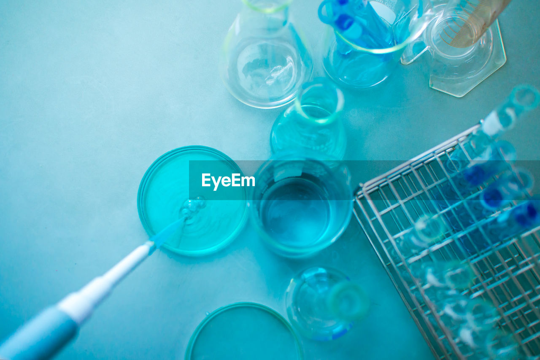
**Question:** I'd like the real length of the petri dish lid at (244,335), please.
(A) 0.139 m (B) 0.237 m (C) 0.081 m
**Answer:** C

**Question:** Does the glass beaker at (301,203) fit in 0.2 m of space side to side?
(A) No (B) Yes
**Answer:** B

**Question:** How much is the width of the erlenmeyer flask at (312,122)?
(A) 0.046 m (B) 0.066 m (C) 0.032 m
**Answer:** B

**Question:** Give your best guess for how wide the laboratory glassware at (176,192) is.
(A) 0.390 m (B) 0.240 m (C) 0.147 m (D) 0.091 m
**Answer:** D

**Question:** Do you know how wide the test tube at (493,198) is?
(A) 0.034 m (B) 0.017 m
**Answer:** B

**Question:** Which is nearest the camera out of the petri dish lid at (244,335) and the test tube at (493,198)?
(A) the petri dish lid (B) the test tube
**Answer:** B

